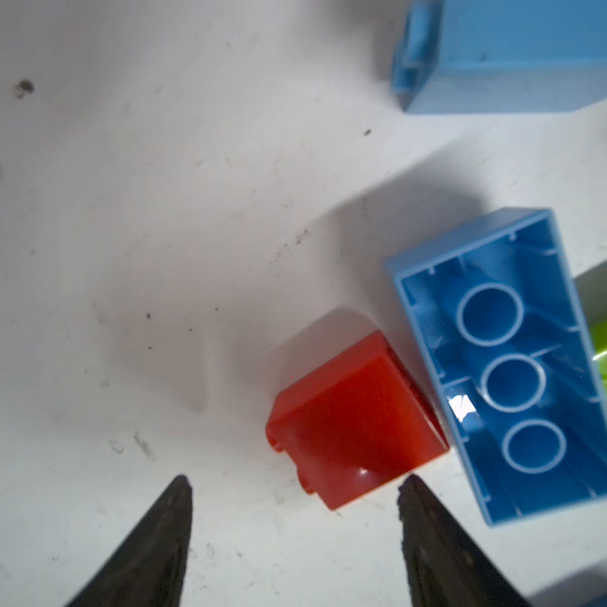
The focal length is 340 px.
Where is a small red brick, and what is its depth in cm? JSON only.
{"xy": [358, 421], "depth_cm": 9.3}
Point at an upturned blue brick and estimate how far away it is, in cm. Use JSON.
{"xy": [505, 367], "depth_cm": 8.1}
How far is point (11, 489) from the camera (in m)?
0.134
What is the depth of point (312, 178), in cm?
9.1
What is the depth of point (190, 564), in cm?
13.1
